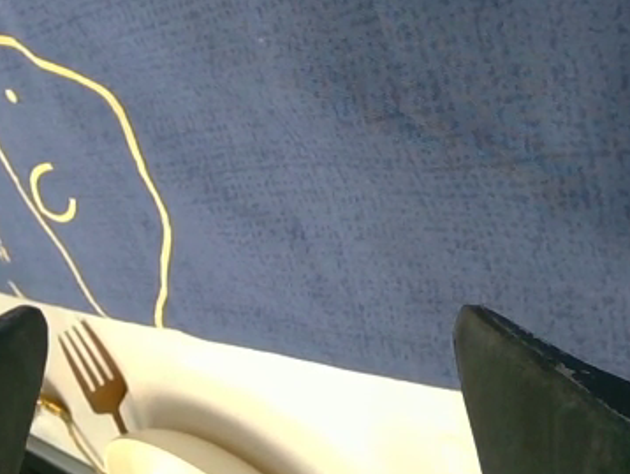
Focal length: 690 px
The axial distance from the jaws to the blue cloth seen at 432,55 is 5cm.
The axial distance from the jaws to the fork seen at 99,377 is 11cm.
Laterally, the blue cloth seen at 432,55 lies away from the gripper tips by 4cm right.
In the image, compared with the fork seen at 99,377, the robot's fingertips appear higher.
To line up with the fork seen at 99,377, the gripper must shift left.
